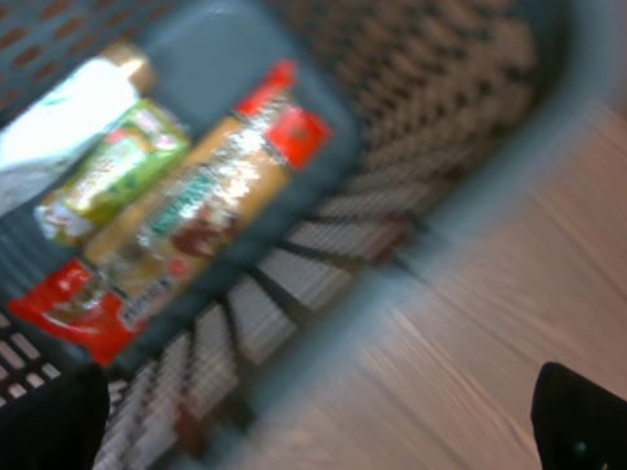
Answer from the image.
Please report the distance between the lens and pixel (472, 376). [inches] ~18.9 in
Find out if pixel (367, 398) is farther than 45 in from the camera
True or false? False
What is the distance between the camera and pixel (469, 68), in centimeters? ~26.5 cm
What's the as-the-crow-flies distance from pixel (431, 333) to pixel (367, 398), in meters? ~0.101 m
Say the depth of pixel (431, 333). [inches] ~18.6 in
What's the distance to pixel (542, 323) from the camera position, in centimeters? ~50.0 cm
